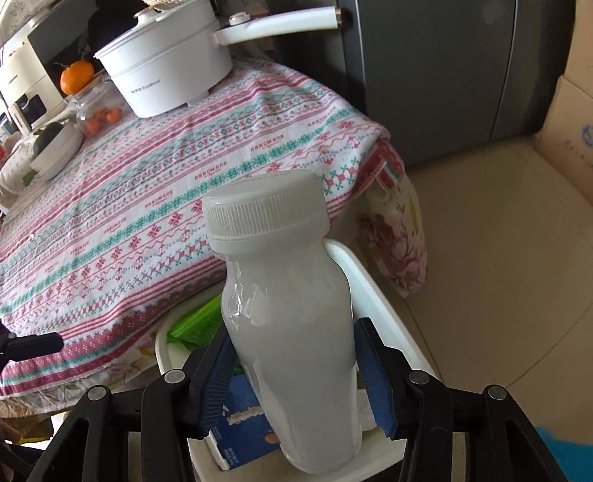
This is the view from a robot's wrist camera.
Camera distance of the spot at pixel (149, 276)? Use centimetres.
Approx. 23.0 cm
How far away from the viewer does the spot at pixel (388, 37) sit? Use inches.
Approx. 13.0 in
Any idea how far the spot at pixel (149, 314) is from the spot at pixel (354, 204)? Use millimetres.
Approx. 273 mm
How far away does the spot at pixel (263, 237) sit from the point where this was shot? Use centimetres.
Approx. 6.7 cm
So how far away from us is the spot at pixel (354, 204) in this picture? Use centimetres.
Approx. 35.2 cm
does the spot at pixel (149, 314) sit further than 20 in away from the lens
No
